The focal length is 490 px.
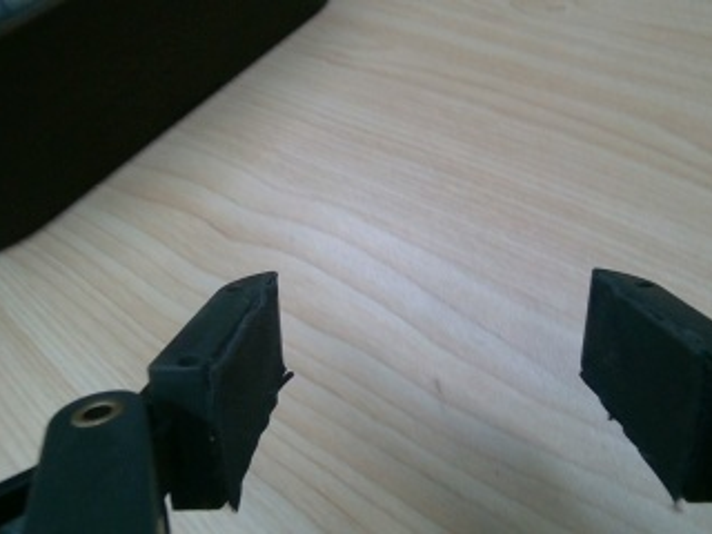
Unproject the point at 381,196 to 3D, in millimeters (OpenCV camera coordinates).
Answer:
(10, -26, 182)

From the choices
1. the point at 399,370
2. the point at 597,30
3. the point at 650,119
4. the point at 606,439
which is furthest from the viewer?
the point at 597,30

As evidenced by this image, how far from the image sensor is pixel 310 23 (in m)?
0.262

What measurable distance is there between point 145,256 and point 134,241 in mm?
10

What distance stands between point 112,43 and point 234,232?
87 millimetres

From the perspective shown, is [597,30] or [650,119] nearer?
[650,119]

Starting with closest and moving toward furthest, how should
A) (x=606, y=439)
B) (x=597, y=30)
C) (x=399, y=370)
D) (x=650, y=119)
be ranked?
(x=606, y=439) < (x=399, y=370) < (x=650, y=119) < (x=597, y=30)

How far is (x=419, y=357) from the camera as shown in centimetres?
14.3

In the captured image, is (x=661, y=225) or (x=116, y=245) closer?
(x=661, y=225)

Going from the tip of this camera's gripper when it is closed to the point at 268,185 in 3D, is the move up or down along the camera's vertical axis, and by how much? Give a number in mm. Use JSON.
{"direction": "up", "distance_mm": 39}

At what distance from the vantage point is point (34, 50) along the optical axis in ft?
0.569

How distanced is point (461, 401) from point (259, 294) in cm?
7.2

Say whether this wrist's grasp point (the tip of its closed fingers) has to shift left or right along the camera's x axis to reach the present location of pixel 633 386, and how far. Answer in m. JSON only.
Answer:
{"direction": "right", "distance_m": 0.030}

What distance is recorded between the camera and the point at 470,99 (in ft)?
0.673

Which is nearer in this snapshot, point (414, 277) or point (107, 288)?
point (414, 277)

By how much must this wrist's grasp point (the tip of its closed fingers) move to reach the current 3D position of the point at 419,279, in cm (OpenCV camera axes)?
(0.4, -0.2, 4.7)

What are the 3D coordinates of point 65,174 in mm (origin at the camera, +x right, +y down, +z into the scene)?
(-115, -37, 200)

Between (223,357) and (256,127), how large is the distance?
6.62 inches

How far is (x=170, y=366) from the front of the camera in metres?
0.067

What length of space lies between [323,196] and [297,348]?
63 millimetres

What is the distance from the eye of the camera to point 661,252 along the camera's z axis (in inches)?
5.79

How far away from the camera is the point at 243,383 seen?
0.077m

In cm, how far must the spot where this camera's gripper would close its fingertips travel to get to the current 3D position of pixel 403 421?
4.3

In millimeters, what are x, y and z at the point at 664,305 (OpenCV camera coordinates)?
(51, 6, 76)

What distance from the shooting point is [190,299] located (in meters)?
0.171

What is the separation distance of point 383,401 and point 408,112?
127 mm

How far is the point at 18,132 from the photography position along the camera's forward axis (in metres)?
0.181
